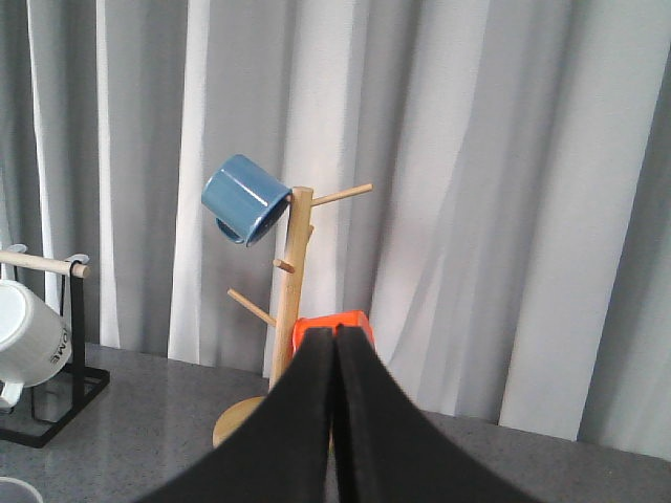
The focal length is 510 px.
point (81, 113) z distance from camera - 676 mm.
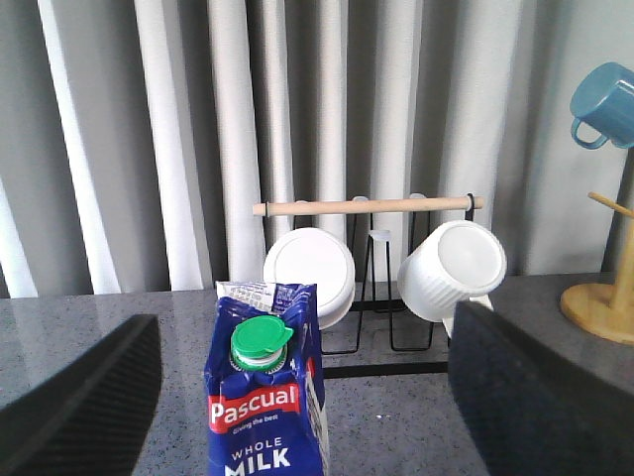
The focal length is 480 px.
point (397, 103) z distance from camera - 614 mm.
